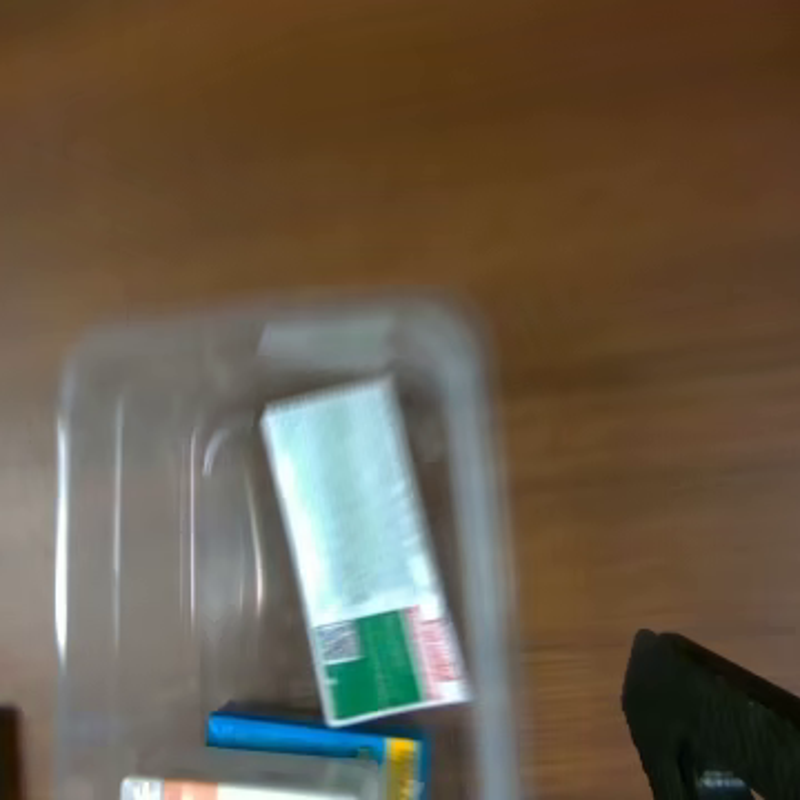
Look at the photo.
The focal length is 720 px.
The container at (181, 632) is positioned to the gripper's left.
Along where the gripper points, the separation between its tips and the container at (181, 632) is 0.168 m.
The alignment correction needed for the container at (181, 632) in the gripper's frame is 0.052 m to the left and 0.150 m down.
